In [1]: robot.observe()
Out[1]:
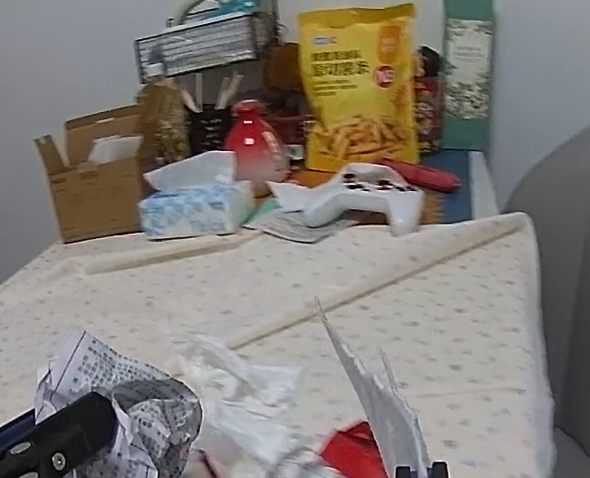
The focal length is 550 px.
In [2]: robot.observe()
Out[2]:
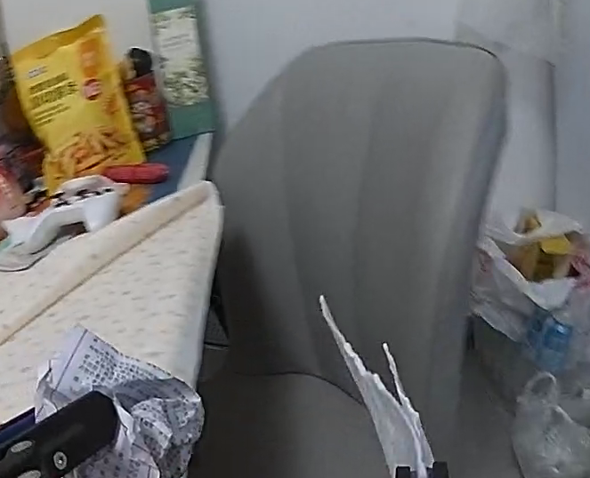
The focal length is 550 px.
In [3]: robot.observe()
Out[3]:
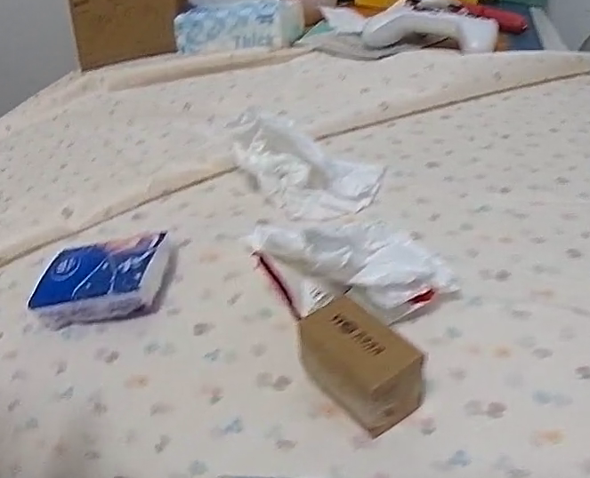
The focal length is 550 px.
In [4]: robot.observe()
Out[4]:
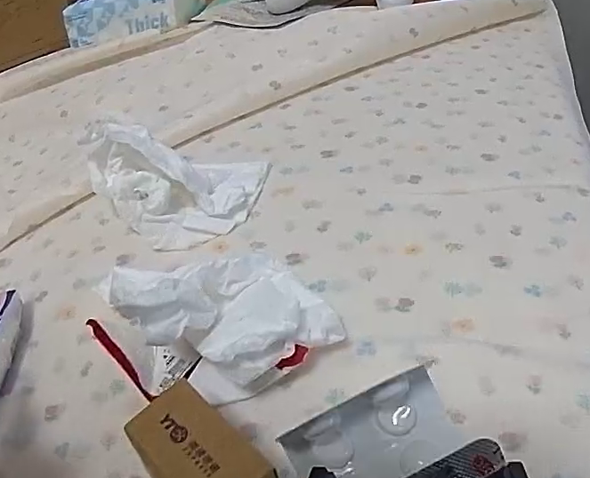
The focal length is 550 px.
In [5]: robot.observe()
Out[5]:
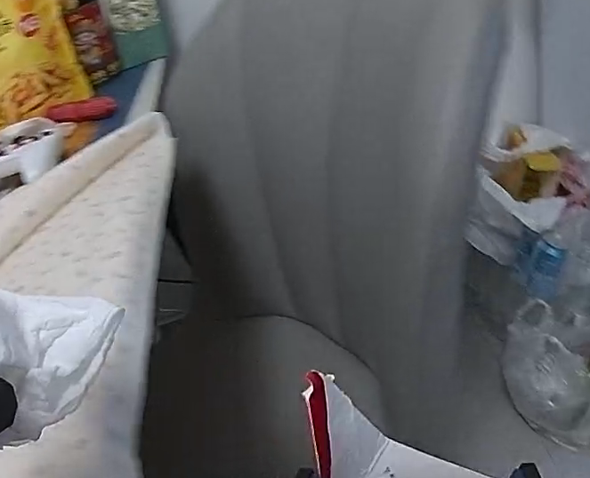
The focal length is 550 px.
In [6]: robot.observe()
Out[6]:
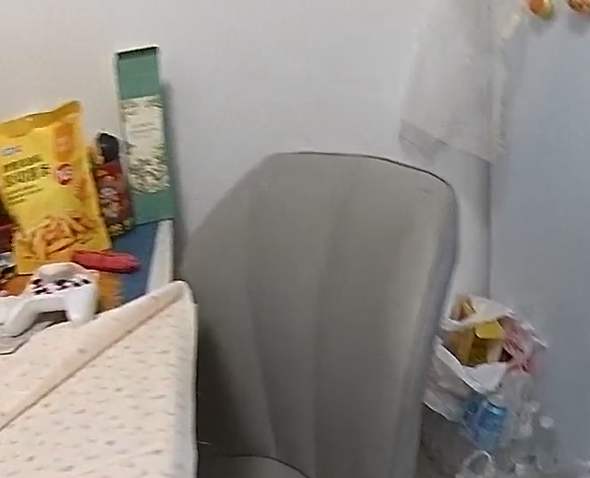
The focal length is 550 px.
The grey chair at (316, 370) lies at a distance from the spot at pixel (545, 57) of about 30 in.
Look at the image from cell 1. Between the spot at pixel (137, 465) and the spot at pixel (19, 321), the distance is 20 in.
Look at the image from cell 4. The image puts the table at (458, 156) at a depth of 12 in.
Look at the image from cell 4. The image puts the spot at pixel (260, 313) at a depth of 8 in.
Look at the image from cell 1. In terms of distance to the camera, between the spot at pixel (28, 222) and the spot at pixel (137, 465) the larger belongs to the spot at pixel (28, 222).
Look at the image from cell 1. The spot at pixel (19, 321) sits 24 in from the camera.
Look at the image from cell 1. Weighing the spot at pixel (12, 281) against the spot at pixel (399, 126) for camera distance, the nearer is the spot at pixel (12, 281).
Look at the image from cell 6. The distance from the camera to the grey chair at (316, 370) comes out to 29 in.
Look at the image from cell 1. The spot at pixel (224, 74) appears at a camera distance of 41 in.
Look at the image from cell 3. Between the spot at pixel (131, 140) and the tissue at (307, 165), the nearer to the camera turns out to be the tissue at (307, 165).
